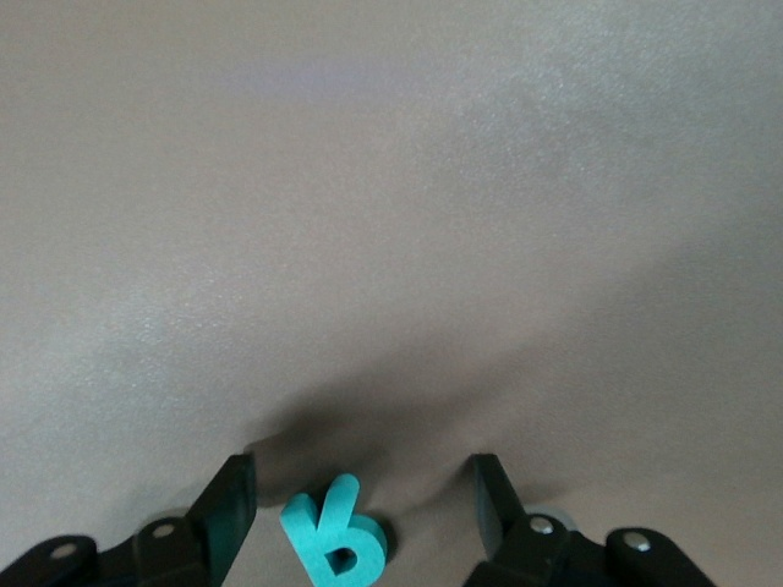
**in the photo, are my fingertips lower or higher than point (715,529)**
higher

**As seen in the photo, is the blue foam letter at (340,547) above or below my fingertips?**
below

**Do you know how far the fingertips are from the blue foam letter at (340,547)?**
2.6 centimeters

